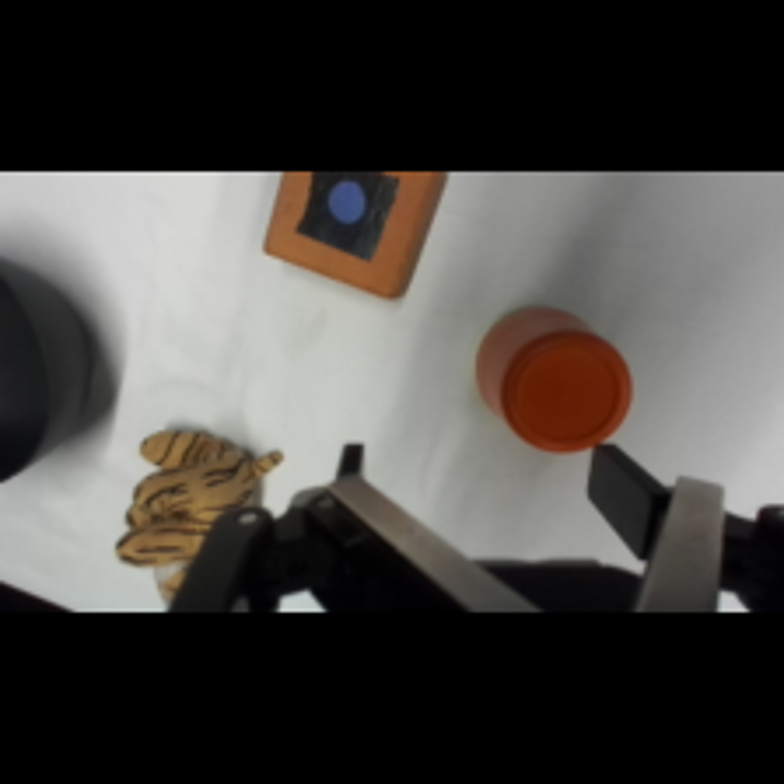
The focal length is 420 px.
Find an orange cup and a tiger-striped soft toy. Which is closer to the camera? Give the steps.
Orange cup: pixel (561, 386), depth ≈ 20.9 cm
Tiger-striped soft toy: pixel (201, 477), depth ≈ 27.6 cm
Comparison: 20.9 < 27.6
Closer: orange cup
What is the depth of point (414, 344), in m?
0.29
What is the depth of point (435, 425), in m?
0.30
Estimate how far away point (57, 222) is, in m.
0.32
